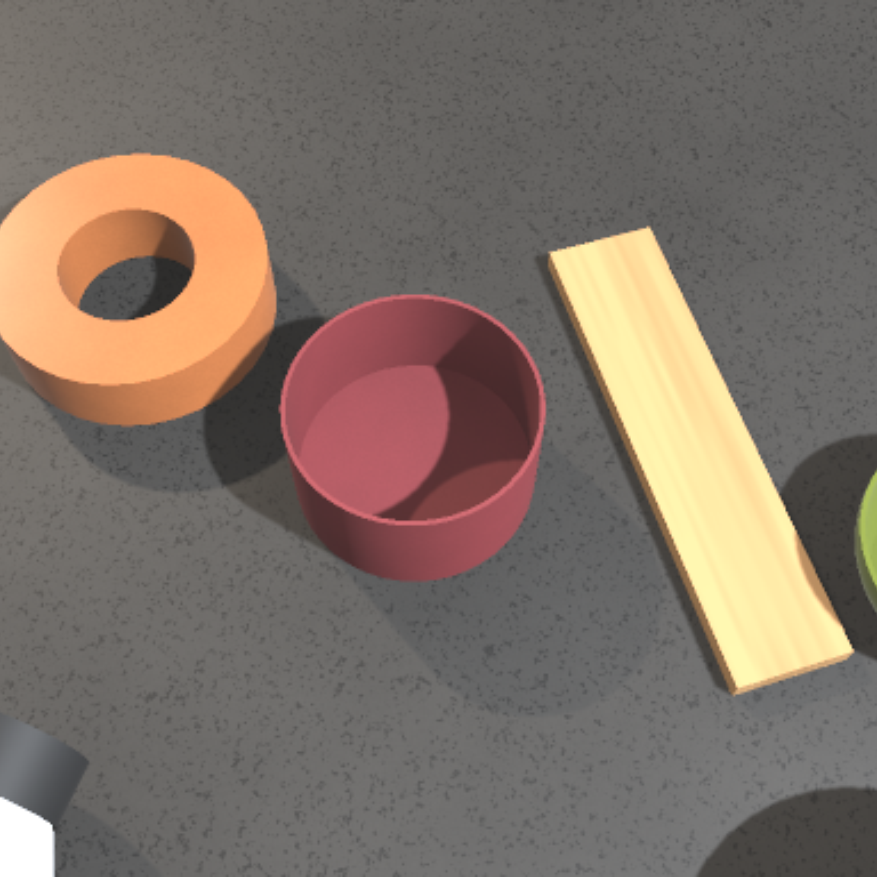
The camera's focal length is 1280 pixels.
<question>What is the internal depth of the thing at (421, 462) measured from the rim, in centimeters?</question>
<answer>2.8 centimetres</answer>
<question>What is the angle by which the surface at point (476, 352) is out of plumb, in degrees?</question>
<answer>0°</answer>
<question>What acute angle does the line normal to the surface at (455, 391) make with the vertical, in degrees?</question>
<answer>0°</answer>
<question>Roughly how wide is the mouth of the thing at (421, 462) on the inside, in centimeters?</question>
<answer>5.4 centimetres</answer>
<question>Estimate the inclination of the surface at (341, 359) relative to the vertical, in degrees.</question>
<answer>0°</answer>
